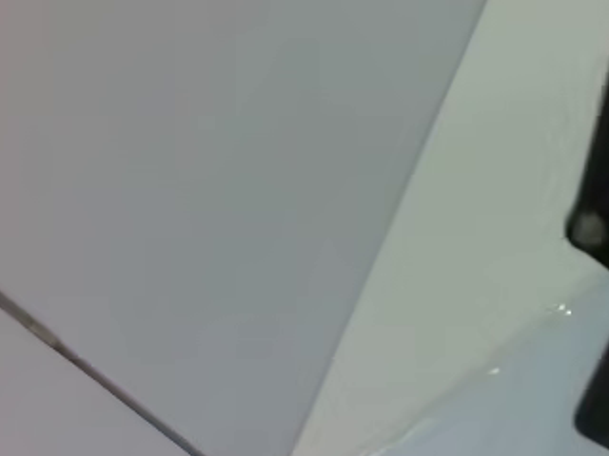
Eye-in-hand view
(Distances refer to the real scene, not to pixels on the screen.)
Q1. Distance between pixel 58,327 and pixel 499,325 please
A1. 6.4 inches.

Q2. Which object, pixel 153,162 or pixel 446,202, has more distance to the camera?
A2. Pixel 446,202.

Q3. Compute the norm of the vector from pixel 210,227 to pixel 488,390.
A3. 5.0 inches.

Q4. Depth to pixel 210,227, please.
A4. 18.2 inches.

Q5. What's the depth of pixel 499,325 in this frame?
A5. 17.4 inches.

